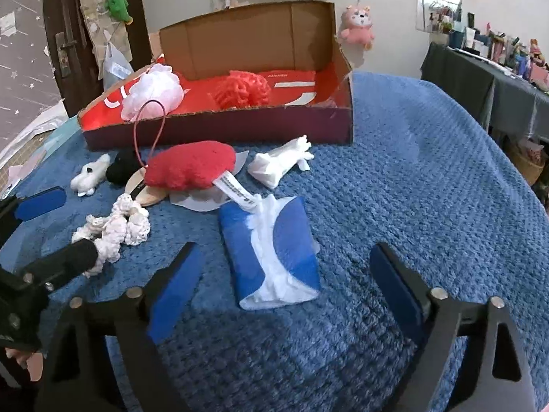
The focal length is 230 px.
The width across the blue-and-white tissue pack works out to 45 mm.
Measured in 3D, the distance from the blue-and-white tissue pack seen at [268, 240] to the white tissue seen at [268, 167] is 60 mm.
